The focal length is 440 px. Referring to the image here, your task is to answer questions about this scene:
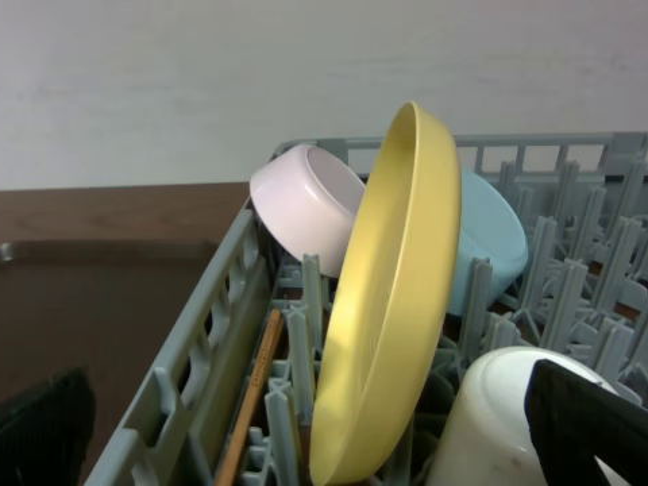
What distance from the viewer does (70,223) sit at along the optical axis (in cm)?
54.6

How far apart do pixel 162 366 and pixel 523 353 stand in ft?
0.510

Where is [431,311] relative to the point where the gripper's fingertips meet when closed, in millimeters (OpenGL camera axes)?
(40, 12, -52)

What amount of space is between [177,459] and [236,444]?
2.20 inches

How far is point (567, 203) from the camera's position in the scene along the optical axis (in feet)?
1.473

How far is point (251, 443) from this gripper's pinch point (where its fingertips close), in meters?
0.187

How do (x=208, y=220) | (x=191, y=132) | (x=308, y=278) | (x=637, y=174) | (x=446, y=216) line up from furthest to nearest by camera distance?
(x=191, y=132) → (x=208, y=220) → (x=637, y=174) → (x=308, y=278) → (x=446, y=216)

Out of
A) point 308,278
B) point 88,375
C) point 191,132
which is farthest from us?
point 191,132

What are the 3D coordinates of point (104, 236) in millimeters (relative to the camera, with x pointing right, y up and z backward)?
(-262, 7, -509)

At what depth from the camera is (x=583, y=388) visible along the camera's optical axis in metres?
0.080

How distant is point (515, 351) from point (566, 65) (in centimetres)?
48.3

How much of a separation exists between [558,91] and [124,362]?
0.568m

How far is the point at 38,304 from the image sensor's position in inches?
15.68

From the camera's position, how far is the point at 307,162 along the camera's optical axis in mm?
341

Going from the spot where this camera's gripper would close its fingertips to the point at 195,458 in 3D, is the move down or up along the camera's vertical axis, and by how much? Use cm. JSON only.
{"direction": "down", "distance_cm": 7.3}

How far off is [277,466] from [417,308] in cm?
12.6

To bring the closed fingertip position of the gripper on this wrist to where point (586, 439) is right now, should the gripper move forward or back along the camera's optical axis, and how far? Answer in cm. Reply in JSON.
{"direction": "back", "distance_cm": 1.8}

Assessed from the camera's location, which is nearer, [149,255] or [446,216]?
[446,216]

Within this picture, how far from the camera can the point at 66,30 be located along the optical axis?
53.5 centimetres

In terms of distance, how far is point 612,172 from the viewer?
1.453 ft

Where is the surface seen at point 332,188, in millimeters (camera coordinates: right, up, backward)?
(6, 42, -341)

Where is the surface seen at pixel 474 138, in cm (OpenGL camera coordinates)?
(15.2, 10.6, -45.1)

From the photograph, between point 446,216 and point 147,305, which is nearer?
point 446,216

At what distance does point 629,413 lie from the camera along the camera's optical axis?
0.072 metres

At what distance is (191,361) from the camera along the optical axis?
234 mm

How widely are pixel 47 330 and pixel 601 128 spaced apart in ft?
2.180

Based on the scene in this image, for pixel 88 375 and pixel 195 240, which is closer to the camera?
pixel 88 375
